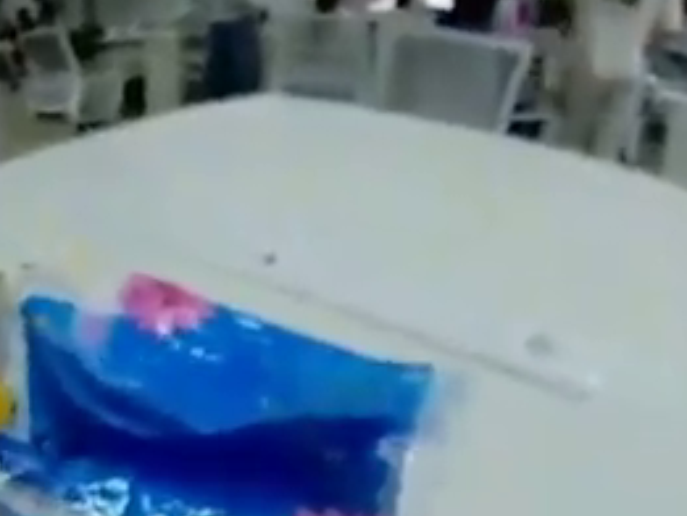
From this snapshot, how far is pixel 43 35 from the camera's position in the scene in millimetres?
2645

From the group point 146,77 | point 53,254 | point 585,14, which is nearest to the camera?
point 53,254

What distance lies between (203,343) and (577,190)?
0.570 m

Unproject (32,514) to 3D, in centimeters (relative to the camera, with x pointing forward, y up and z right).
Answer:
(13.0, -7.0, -9.1)

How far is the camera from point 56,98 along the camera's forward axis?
2850 mm

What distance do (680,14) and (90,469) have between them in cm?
272.1

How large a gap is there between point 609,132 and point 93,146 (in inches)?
91.85

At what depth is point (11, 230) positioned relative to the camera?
457 mm

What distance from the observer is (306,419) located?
13.9cm

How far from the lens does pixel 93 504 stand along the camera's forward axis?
0.131 metres

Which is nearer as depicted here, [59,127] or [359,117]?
[359,117]

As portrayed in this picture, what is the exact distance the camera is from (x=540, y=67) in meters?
2.345

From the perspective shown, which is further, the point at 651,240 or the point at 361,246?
the point at 651,240

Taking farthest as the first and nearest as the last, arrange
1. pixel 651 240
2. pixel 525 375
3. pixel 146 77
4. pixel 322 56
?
pixel 146 77, pixel 322 56, pixel 651 240, pixel 525 375

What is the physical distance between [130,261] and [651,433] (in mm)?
367

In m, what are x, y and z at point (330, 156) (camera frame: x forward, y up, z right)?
(0.675, 0.124, -0.016)

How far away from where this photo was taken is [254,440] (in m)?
0.138

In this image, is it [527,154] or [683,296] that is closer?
[683,296]

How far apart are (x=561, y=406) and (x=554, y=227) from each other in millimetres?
270

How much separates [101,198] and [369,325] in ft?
1.120

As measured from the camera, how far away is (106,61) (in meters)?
4.345

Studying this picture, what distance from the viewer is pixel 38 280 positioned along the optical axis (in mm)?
256

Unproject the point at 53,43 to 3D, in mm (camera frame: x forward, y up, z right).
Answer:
(2650, 1236, -1596)
